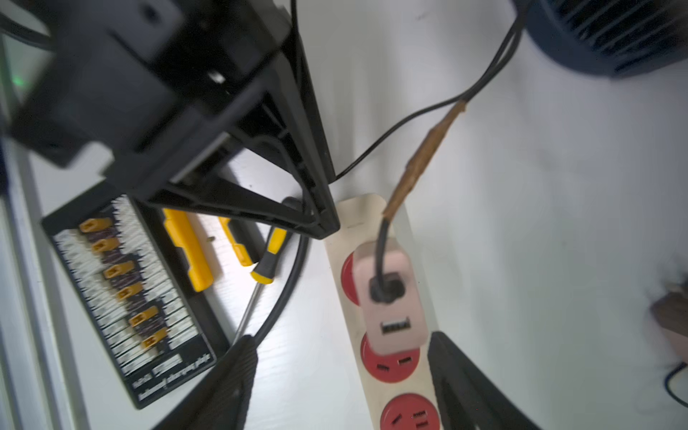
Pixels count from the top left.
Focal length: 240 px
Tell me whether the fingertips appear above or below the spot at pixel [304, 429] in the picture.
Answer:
Above.
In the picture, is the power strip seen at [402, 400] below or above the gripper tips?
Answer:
Below.
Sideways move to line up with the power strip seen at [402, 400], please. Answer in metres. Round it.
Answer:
Right by 0.04 metres.
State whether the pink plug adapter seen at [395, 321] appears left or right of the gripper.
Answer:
Right.
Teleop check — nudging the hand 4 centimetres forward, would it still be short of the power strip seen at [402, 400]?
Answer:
No.
